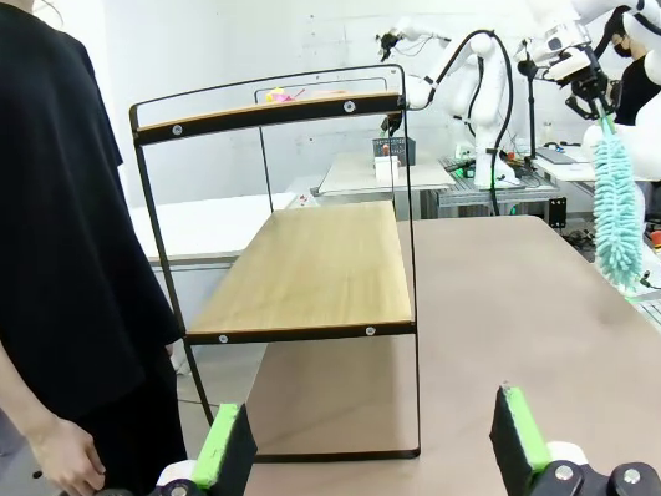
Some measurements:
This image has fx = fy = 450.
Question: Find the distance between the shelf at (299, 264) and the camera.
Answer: 502 millimeters.

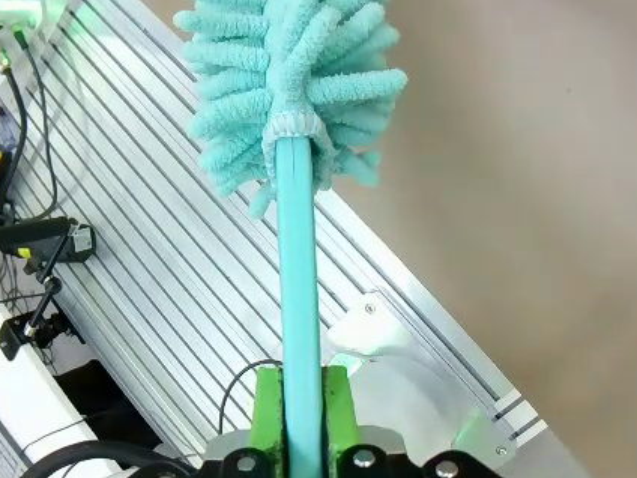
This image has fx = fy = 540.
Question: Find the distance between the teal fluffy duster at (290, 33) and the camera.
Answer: 133 millimeters.

